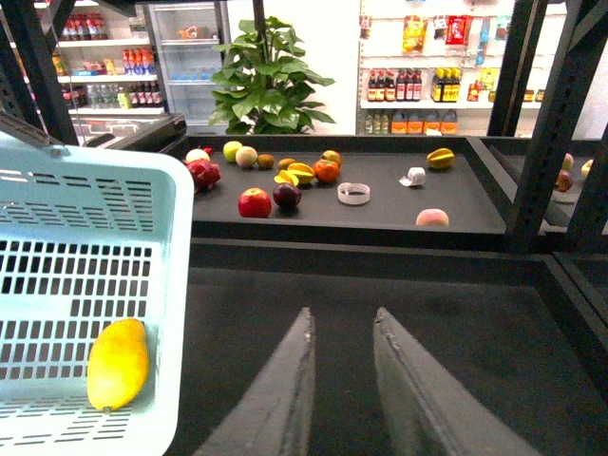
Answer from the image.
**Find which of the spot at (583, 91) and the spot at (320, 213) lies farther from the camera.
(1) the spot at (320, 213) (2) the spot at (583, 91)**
1

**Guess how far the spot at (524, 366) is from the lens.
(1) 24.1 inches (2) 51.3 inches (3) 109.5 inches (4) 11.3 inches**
1

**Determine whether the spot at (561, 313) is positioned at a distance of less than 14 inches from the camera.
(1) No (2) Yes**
1

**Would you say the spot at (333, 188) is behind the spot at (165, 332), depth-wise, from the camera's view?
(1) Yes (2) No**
1

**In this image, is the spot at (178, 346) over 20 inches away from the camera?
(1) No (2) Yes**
1

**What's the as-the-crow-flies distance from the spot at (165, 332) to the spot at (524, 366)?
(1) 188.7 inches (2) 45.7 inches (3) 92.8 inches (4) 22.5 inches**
4

